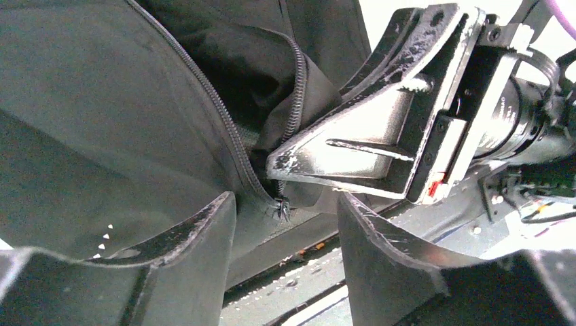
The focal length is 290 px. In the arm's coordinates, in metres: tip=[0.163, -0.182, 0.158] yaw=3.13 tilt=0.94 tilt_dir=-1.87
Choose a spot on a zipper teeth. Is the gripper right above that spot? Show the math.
Zipper teeth: pixel (261, 191)
Going straight down, the gripper lands at: (278, 196)
Offset right in the image ≈ -0.010 m
Offset up in the image ≈ 0.003 m
Image right, in the arm's axes = (cos(yaw), sin(yaw)) = (cos(3.13), sin(3.13)) = (-1.000, 0.012)
Image up, in the arm's axes = (-sin(yaw), cos(yaw)) = (-0.012, -1.000)
Move = offset right · image right + offset up · image up = -0.010 · (-1.000, 0.012) + 0.003 · (-0.012, -1.000) = (0.010, -0.003) m
New position = tip + move = (0.163, -0.182) + (0.010, -0.003) = (0.173, -0.185) m
Length of the move = √(0.010² + (-0.003)²) = 0.010 m
Lined up (within 0.02 m)? 0.010 < 0.02, so yes
